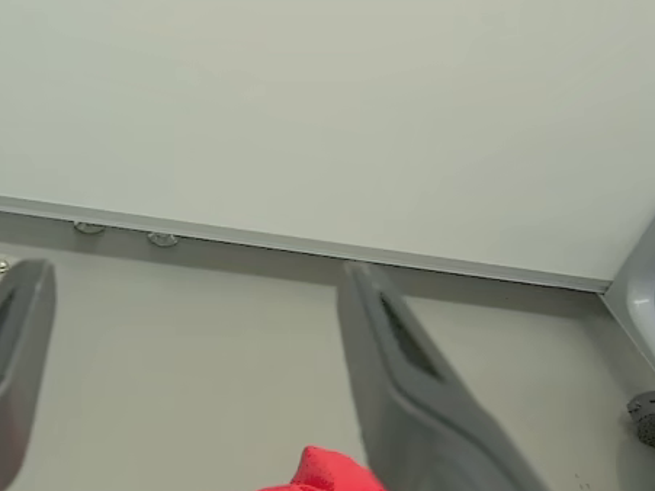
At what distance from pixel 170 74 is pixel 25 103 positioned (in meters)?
0.153

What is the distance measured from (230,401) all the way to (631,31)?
21.43 inches

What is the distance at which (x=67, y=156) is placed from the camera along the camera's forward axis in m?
0.727

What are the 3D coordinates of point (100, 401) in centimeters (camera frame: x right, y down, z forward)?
(-21.8, 15.3, 66.7)

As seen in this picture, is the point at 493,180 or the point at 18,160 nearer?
the point at 18,160

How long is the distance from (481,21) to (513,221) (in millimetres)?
257

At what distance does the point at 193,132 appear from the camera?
742 mm

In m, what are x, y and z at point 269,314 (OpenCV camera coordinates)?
(-0.067, 0.081, 0.844)

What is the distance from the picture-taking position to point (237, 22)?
0.680 meters

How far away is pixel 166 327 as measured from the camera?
0.776 m

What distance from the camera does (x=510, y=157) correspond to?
837mm

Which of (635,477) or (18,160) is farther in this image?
(635,477)

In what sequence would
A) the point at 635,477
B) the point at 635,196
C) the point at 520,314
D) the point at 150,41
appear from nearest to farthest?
the point at 150,41
the point at 635,477
the point at 635,196
the point at 520,314

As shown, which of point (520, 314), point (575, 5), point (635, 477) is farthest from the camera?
point (520, 314)

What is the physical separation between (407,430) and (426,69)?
2.302ft

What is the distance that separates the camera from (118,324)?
2.480 feet

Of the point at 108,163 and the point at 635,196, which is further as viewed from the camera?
the point at 635,196

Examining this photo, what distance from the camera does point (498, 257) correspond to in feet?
3.022

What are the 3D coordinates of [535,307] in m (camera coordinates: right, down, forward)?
(0.271, 0.082, 1.017)

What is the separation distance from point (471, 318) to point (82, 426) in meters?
0.522

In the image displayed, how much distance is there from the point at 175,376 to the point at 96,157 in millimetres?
250

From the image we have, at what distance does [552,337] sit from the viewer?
0.970 metres

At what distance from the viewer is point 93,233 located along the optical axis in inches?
33.99
